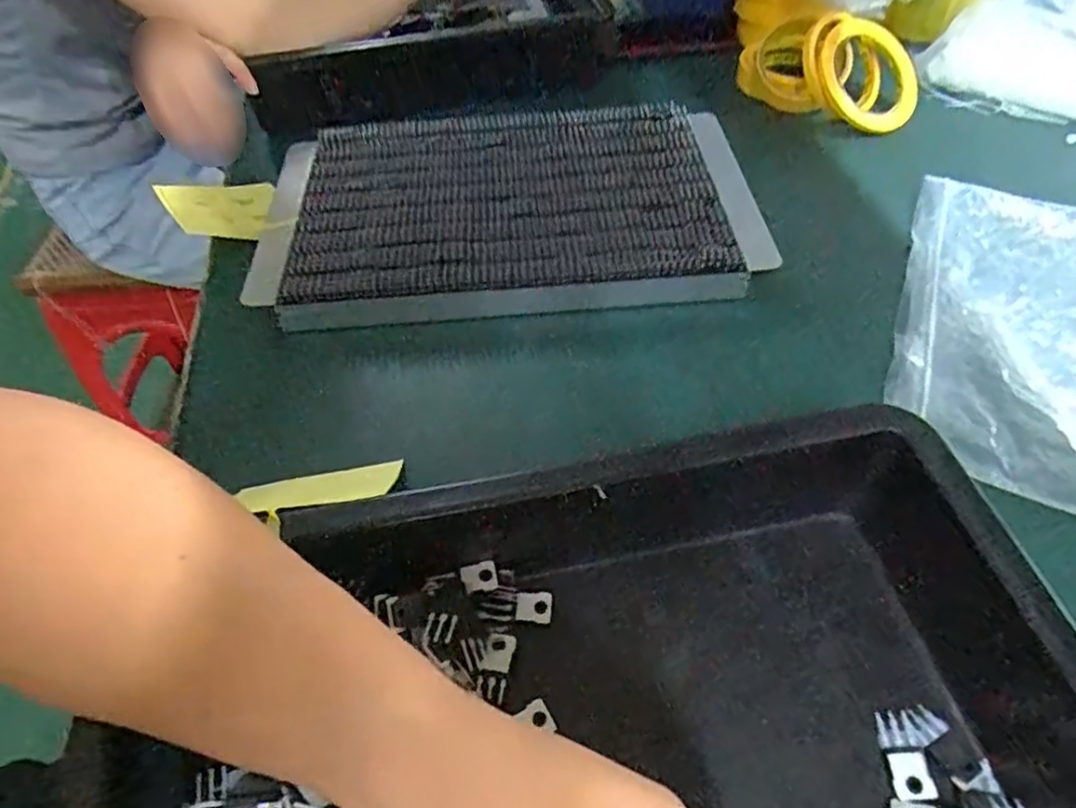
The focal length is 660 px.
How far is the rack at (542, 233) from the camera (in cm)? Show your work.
Opposite edges: (239, 294), (780, 257)
Physical span ≈ 43.1 cm
Span in the image = √((780 - 239)² + (294 - 257)²) = 542 px
Distance = focal length · physical span / span in the image = 660 · 43.1 / 542 = 52.5 cm
